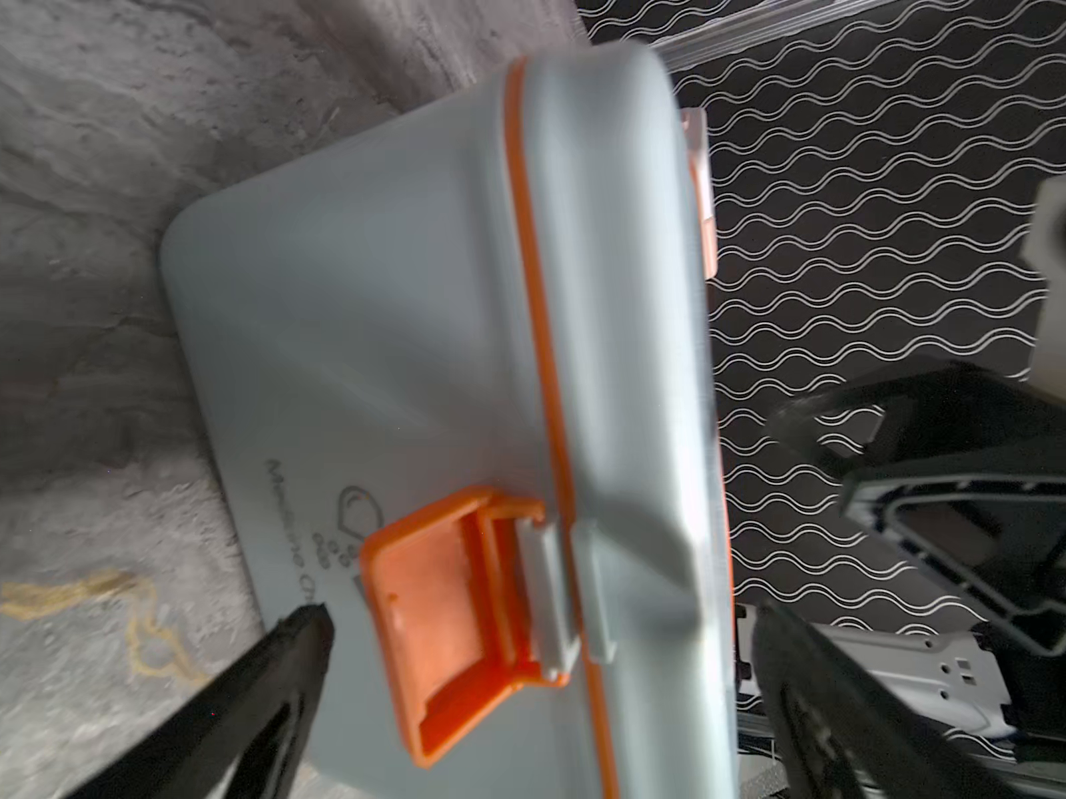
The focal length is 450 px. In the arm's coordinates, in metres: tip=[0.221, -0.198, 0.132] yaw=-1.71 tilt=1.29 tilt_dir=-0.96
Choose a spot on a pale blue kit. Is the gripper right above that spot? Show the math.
Pale blue kit: at (367, 311)
Spot straight below the gripper: (463, 622)
Gap right in the picture ≈ -0.019 m
Gap up in the picture ≈ 0.067 m
Picture right, in the arm's axes = (cos(yaw), sin(yaw)) = (cos(-1.71), sin(-1.71)) = (-0.139, -0.990)
Picture up, in the arm's axes = (-sin(yaw), cos(yaw)) = (0.990, -0.139)
Move = gap right × picture right + gap up × picture up = -0.019 × (-0.139, -0.990) + 0.067 × (0.990, -0.139) = (0.069, 0.009) m
Goal = tip + move = (0.221, -0.198) + (0.069, 0.009) = (0.290, -0.189) m
Length of the move = √(0.069² + 0.009²) = 0.070 m
Lined up (within 0.02 m)? 0.070 ≥ 0.02, so no
